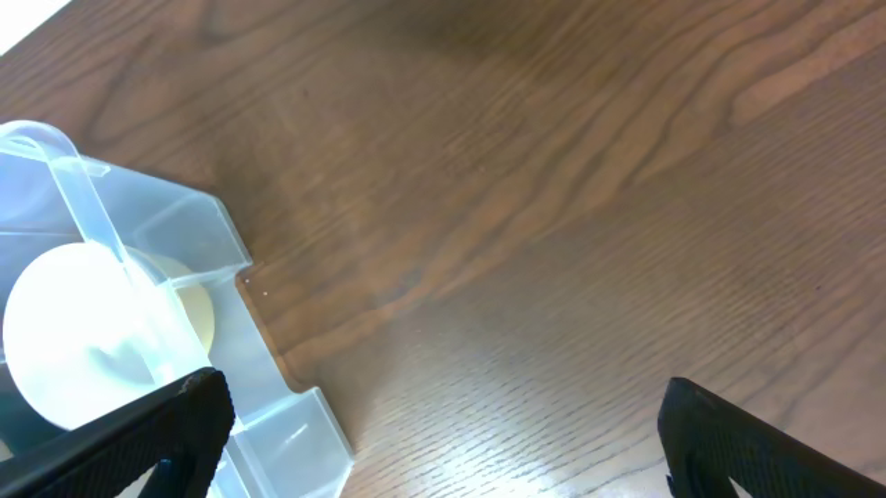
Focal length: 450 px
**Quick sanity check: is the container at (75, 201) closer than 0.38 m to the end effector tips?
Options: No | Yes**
Yes

